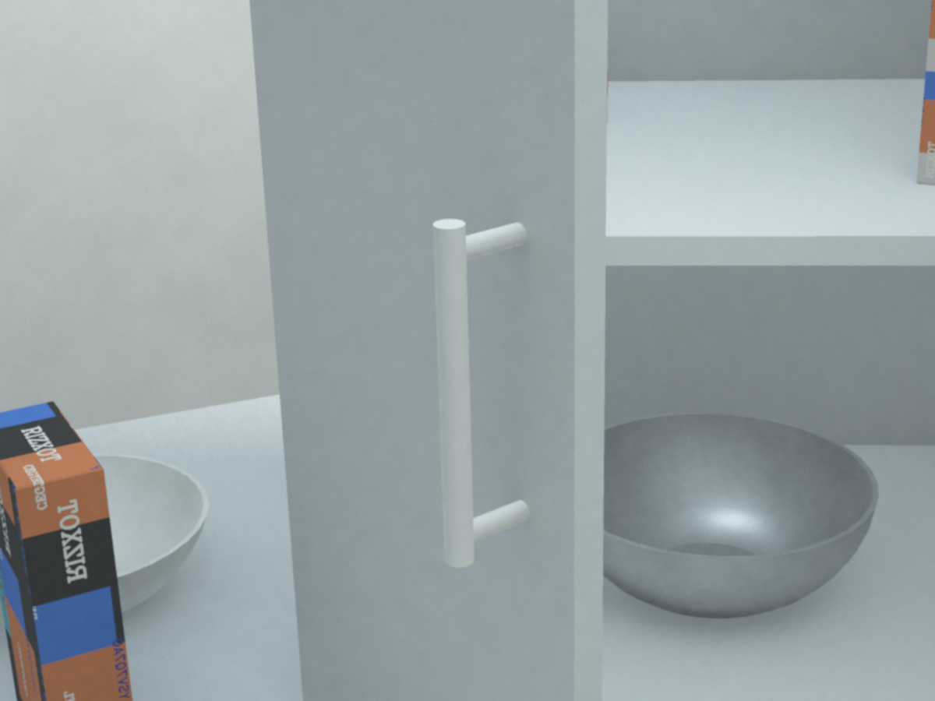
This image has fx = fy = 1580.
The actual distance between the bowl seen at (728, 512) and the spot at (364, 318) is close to 14.7 inches.
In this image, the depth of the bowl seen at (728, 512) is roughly 37.1 inches.
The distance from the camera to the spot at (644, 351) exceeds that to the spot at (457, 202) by 18.4 inches.
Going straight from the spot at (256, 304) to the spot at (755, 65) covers 23.5 inches.
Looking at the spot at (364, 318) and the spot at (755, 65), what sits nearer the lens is the spot at (364, 318).
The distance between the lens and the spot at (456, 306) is 21.0 inches.
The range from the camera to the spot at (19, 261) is 52.2 inches.
